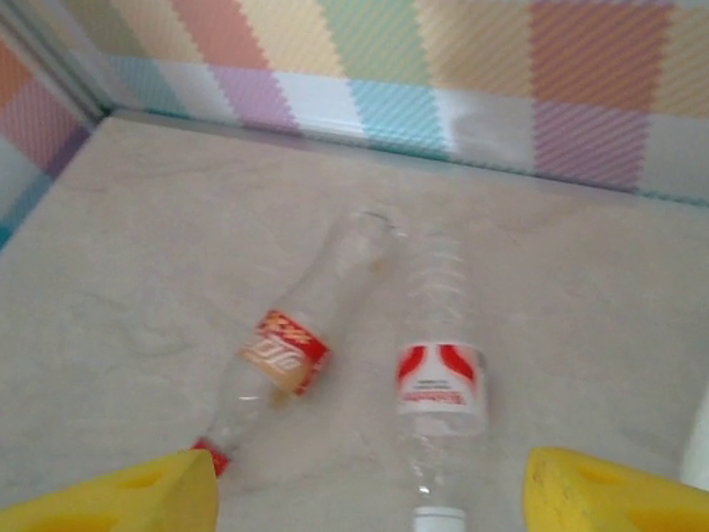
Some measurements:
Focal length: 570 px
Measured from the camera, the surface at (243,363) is 424 millimeters away.
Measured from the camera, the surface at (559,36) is 391 millimeters away.
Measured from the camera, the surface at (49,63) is 711 millimeters away.
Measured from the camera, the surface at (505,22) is 400 millimeters away.
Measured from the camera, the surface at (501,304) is 450 millimeters away.
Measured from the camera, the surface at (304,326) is 426 millimeters away.
